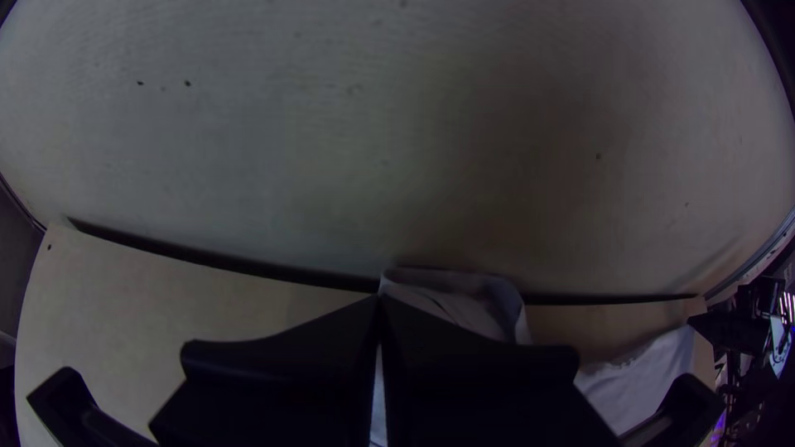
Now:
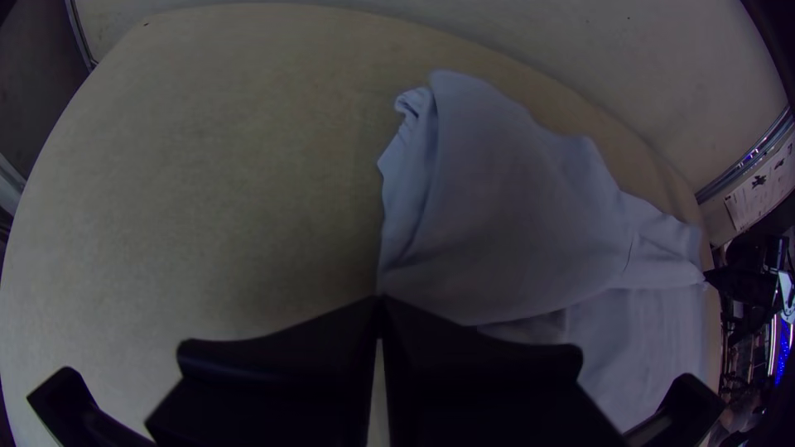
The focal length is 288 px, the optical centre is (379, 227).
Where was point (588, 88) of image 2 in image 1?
[598, 286]
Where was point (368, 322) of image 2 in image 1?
on the gripper
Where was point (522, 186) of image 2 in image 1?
out of view
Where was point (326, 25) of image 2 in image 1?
[206, 327]
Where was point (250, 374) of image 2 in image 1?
on the gripper
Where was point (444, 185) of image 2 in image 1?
out of view
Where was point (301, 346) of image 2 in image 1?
on the gripper
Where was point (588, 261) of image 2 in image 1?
out of view
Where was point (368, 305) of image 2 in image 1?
on the gripper
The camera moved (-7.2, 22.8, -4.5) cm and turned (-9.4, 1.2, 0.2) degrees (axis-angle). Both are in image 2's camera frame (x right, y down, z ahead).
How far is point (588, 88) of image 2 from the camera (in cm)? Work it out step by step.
Same point in image 1: (598, 286)
Lens distortion: too large to triangulate
Estimated depth ~ 29.8 cm
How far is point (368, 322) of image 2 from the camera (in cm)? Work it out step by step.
Same point in image 1: it moves with the camera, so can't triangulate
Estimated depth ~ 7.3 cm
